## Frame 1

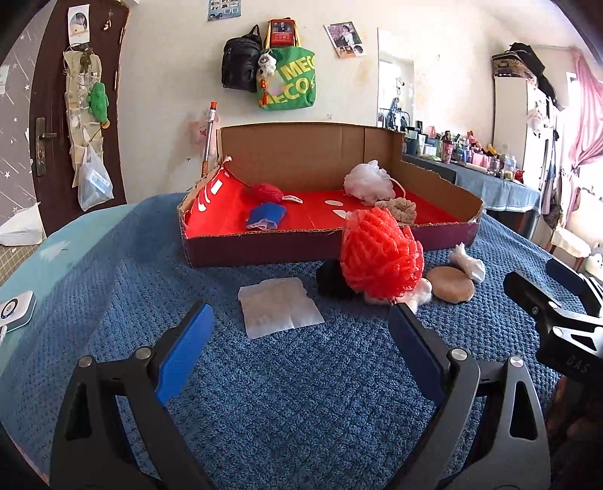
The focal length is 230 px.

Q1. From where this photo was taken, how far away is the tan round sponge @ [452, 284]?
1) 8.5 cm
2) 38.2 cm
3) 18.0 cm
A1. 3

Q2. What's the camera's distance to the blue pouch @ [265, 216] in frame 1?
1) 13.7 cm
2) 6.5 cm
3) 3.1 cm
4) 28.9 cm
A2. 4

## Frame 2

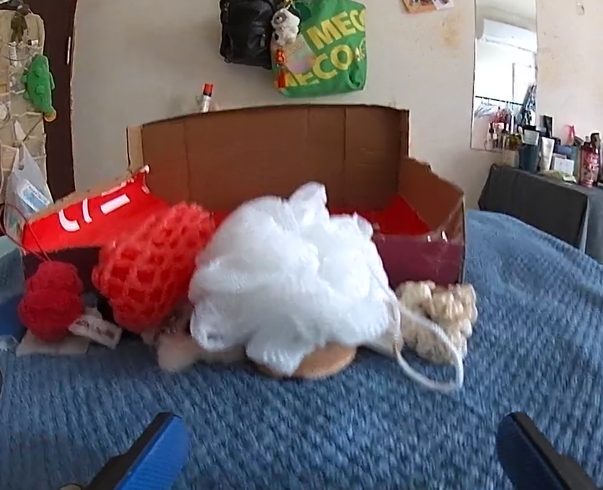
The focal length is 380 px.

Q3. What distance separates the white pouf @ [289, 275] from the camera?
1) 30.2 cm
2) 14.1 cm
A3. 2

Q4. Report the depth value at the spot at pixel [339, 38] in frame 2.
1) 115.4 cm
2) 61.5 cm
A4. 1

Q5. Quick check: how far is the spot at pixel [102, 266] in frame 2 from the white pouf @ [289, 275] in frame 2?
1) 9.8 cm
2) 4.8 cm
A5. 1

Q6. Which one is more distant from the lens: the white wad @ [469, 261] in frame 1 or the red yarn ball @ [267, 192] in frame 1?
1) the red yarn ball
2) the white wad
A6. 1

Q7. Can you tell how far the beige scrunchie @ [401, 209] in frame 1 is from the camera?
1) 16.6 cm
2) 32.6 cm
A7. 2

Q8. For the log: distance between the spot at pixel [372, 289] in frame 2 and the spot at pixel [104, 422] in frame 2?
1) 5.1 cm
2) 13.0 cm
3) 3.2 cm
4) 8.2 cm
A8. 2

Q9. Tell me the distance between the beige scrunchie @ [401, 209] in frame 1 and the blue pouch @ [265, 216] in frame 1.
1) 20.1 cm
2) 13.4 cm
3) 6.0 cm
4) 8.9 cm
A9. 1

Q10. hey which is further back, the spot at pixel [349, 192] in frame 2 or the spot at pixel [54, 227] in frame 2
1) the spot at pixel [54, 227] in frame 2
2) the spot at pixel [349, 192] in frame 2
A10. 2

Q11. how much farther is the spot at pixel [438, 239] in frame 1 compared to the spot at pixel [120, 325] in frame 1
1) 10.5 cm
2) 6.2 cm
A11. 1

